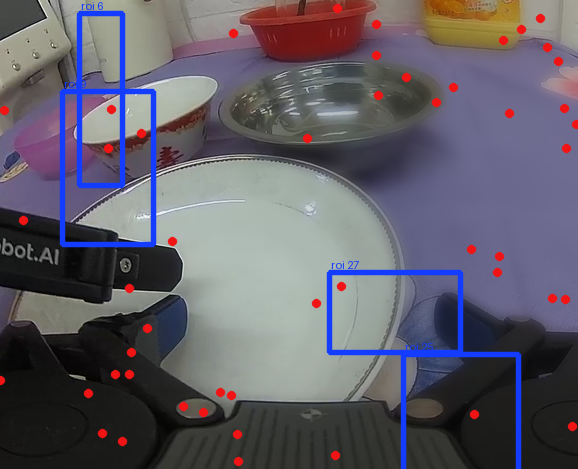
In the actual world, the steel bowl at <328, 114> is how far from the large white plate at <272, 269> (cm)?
~15.2 centimetres.
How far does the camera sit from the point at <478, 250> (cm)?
~17.2 centimetres.
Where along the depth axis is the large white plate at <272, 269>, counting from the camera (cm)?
~16.3 centimetres.
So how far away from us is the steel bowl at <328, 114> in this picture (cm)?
~27.0 centimetres.
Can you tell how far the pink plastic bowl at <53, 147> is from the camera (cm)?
~27.2 centimetres.
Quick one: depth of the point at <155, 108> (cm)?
~29.8 centimetres.
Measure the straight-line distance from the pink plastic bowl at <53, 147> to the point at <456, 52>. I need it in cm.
~46.1 centimetres.
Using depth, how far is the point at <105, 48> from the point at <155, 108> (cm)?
~34.2 centimetres.
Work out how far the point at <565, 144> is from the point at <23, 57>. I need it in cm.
~79.2 centimetres.
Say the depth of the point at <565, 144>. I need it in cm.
~22.6 centimetres.
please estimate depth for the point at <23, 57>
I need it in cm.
~52.3 centimetres.
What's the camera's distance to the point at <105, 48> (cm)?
~51.6 centimetres.
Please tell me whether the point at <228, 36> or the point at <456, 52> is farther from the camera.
The point at <228, 36>.
